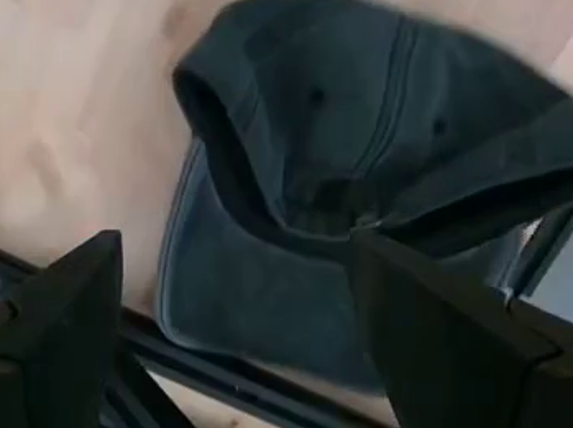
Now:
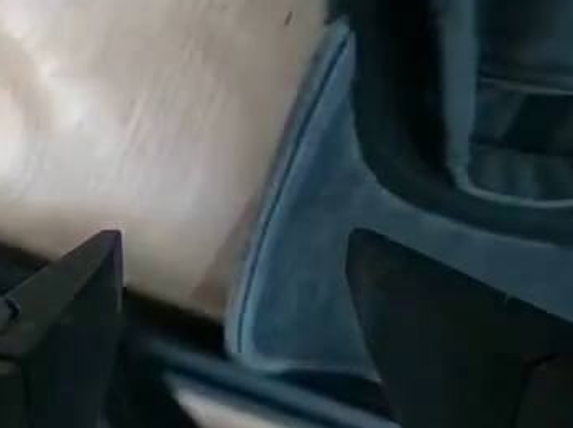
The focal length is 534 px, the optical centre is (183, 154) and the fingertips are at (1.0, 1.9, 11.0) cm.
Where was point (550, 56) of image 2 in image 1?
[319, 157]
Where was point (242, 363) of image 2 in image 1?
[173, 343]
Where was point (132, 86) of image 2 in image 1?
[107, 171]
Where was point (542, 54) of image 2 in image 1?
[315, 156]
